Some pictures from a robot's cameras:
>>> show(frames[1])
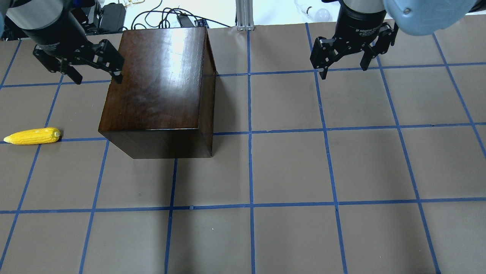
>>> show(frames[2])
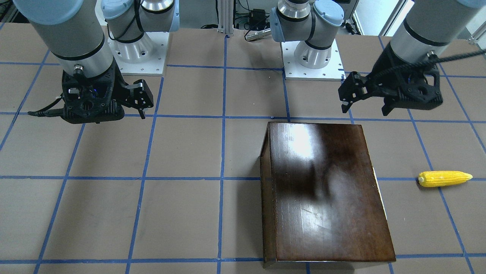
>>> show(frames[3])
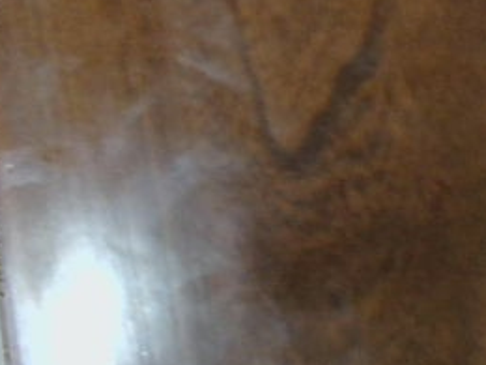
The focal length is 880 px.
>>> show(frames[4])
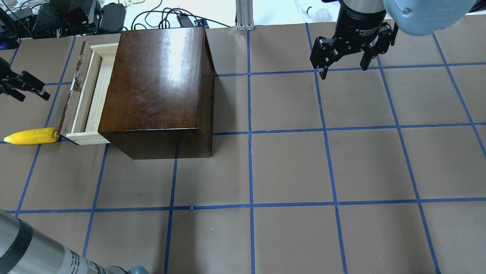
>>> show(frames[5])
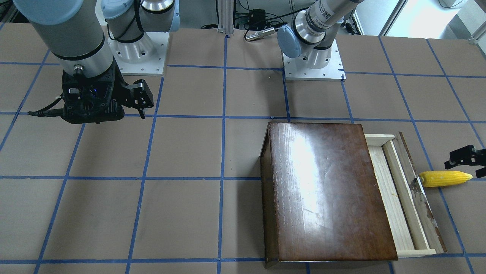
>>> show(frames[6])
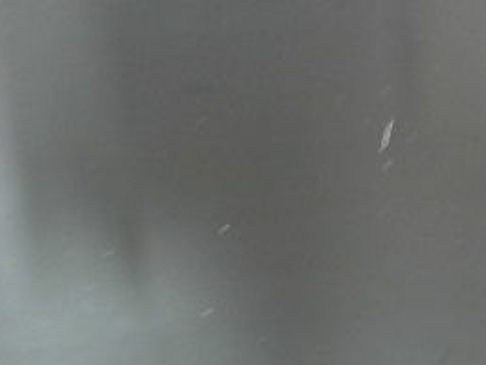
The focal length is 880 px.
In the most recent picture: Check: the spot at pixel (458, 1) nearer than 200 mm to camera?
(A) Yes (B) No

B

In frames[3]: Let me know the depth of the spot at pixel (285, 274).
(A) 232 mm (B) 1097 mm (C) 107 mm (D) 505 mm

A

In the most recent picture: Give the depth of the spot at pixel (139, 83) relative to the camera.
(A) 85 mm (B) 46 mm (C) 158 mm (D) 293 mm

D

